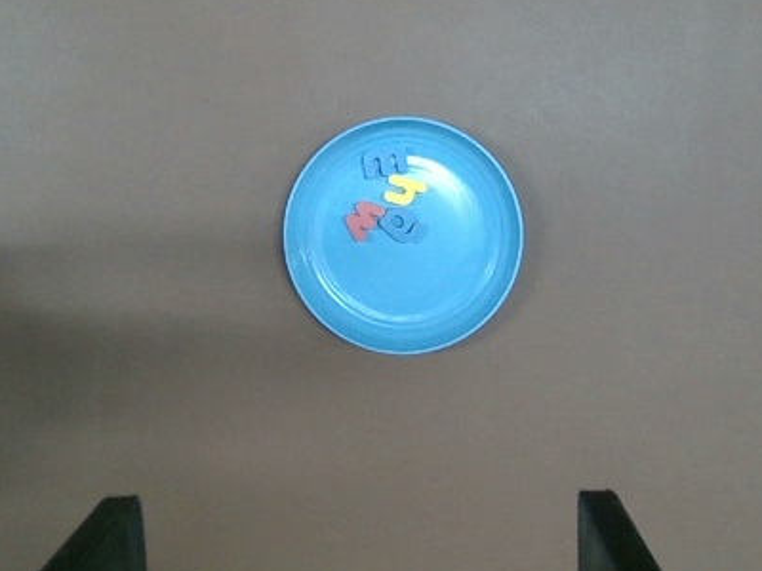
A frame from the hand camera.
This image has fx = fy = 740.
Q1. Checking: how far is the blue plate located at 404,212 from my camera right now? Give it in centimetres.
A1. 62.3

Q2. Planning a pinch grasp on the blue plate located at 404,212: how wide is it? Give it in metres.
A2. 0.197

